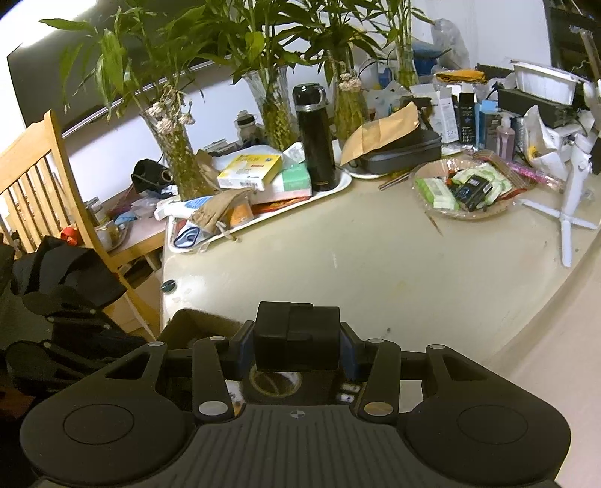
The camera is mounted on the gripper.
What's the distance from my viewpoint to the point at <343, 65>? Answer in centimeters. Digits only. 51.7
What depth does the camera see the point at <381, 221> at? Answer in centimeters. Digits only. 49.9
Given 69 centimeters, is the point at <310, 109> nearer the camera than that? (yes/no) Yes
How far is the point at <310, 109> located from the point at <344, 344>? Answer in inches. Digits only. 20.4
